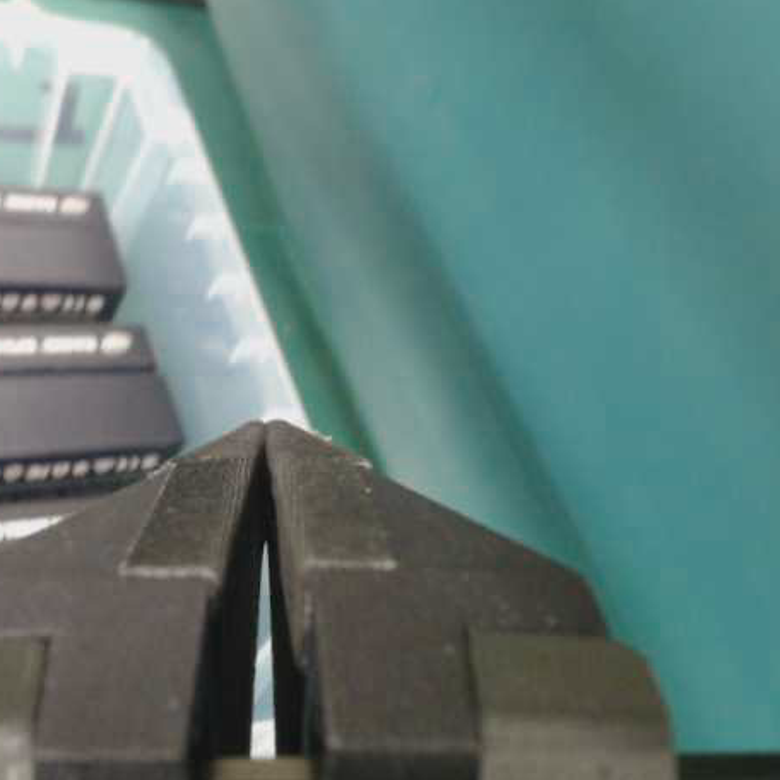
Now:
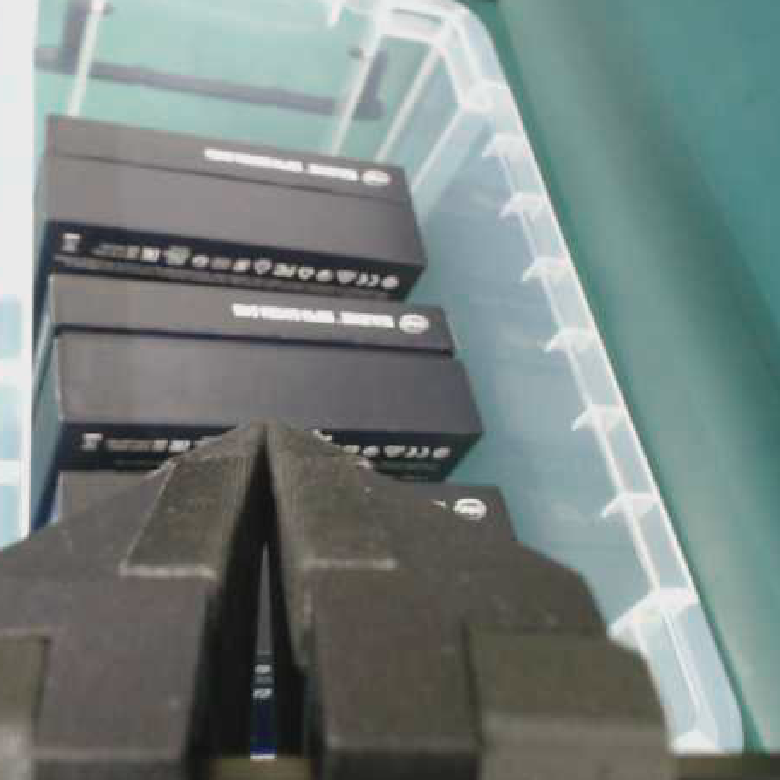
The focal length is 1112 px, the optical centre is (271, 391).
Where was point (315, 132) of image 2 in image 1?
[17, 161]
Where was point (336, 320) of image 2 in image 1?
[38, 348]
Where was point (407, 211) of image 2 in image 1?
[106, 236]
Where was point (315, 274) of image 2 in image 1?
[19, 304]
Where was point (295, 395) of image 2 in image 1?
out of view
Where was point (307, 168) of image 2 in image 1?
[4, 202]
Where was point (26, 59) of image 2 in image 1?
out of view
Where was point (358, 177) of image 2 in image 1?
[56, 207]
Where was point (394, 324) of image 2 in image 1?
[96, 346]
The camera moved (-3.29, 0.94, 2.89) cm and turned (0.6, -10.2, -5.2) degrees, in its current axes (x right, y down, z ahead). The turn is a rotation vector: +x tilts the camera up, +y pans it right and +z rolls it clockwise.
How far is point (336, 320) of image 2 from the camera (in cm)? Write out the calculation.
Same point in image 1: (38, 348)
Lens distortion: small
With the camera's turn undone = (38, 348) rotated by (-0.6, 10.2, 5.2) degrees = (243, 349)
Disparity in x = 243 - 336 = -93 px
Pixels from centre = 243 - 271 = -28 px
Depth = (focal length * move right - pixels from centre * move ahead) / disparity = (1112 * (-3.29) - (-28) * 2.89) / (-93) = (-3658.48 - (-80.92)) / (-93) = -3577.56 / (-93) = 38.5 cm
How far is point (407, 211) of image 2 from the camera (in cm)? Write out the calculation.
Same point in image 1: (106, 236)
Lens distortion: small
With the camera's turn undone = (106, 236) rotated by (-0.6, 10.2, 5.2) degrees = (319, 244)
Disparity in x = 319 - 407 = -88 px
Pixels from centre = 319 - 271 = 48 px
Depth = (focal length * move right - pixels from centre * move ahead) / disparity = (1112 * (-3.29) - 48 * 2.89) / (-88) = (-3658.48 - 138.72) / (-88) = -3797.2 / (-88) = 43.1 cm
